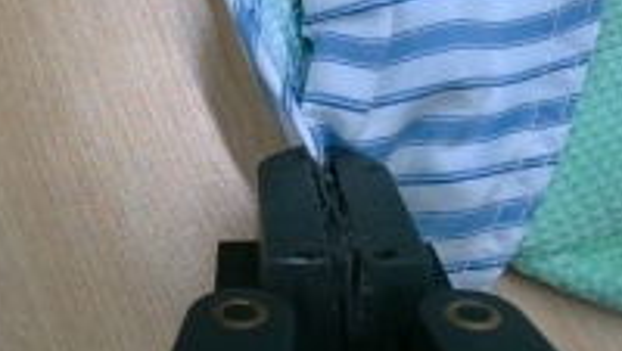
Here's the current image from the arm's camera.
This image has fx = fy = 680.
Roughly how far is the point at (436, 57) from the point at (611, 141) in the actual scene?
That's roughly 0.035 meters.
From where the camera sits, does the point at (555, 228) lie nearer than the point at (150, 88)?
Yes.
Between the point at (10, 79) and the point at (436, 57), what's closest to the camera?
I'd say the point at (436, 57).
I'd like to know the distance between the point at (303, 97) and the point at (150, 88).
I'd say 0.042 meters.
